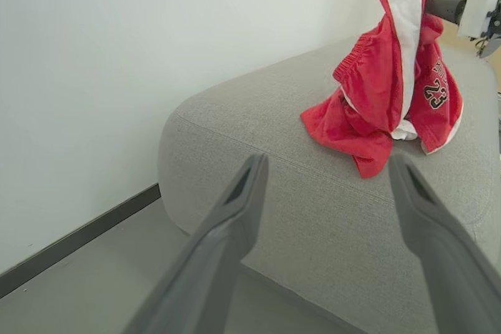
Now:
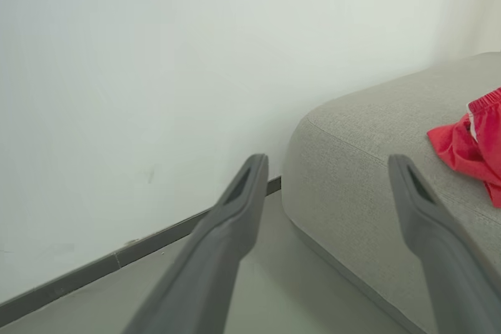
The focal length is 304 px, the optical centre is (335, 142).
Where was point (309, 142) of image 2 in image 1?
[179, 137]
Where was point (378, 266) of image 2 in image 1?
[268, 254]
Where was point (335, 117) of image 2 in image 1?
[205, 107]
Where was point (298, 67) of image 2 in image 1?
[165, 56]
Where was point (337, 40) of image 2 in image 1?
[209, 24]
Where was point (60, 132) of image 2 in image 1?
out of view
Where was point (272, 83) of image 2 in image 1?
[135, 76]
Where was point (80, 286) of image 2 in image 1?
out of view
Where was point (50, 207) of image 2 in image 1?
out of view
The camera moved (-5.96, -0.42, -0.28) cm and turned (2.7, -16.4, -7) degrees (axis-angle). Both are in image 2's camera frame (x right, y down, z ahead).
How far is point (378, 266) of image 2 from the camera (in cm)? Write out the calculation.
In image 1: (268, 254)
Lens distortion: small
Corrected for the turn = (268, 254) rotated by (-2.7, 16.4, 7) degrees = (342, 264)
Disparity in x = 342 − 378 = -36 px
Pixels from centre = 342 − 335 = 7 px
Depth = (focal length × move right − pixels from centre × move ahead) / disparity = (304 × (-5.96) − 7 × (-0.28)) / (-36) = (-1811.84 − (-1.96)) / (-36) = -1809.88 / (-36) = 50.3 cm
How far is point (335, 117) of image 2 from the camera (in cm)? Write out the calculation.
In image 1: (205, 107)
Lens distortion: small
Corrected for the turn = (205, 107) rotated by (-2.7, 16.4, 7) degrees = (303, 114)
Disparity in x = 303 − 335 = -32 px
Pixels from centre = 303 − 335 = -32 px
Depth = (focal length × move right − pixels from centre × move ahead) / disparity = (304 × (-5.96) − (-32) × (-0.28)) / (-32) = (-1811.84 − 8.96) / (-32) = -1820.8 / (-32) = 56.9 cm
